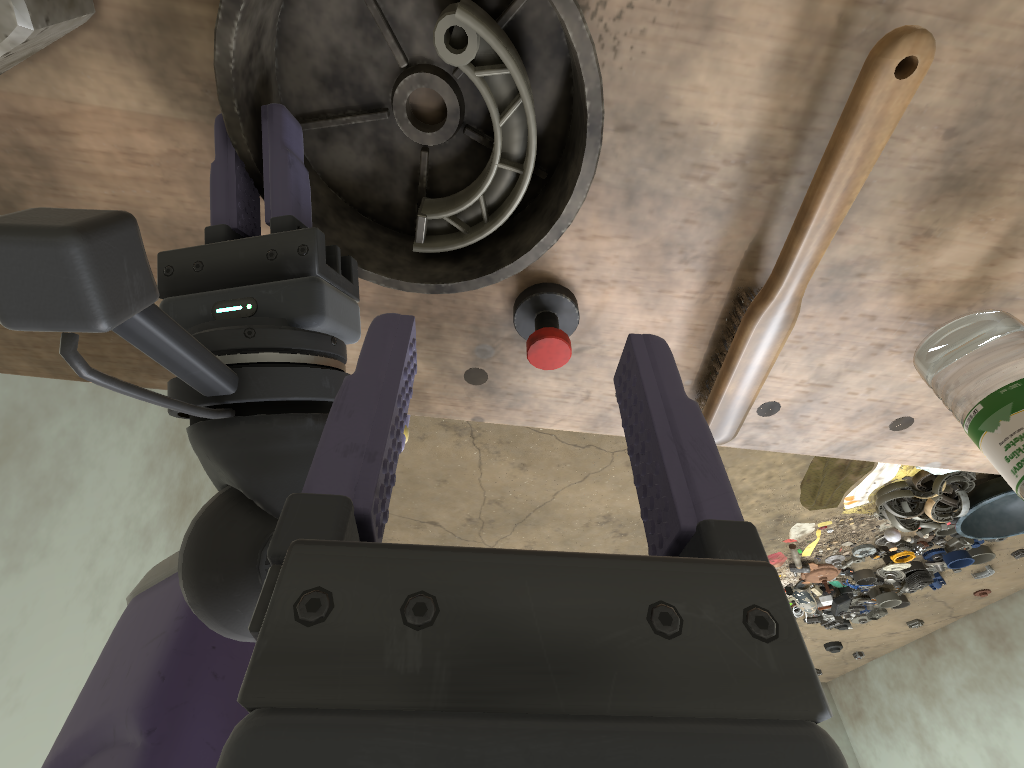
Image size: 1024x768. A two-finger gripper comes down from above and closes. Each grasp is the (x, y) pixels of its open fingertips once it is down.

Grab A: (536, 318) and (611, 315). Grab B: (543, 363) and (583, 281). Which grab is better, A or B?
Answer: B

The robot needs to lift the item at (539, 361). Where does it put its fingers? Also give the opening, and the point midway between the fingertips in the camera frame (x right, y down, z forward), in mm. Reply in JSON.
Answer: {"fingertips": [[509, 324], [583, 318]], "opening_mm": 48, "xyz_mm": [22, -41, 324]}

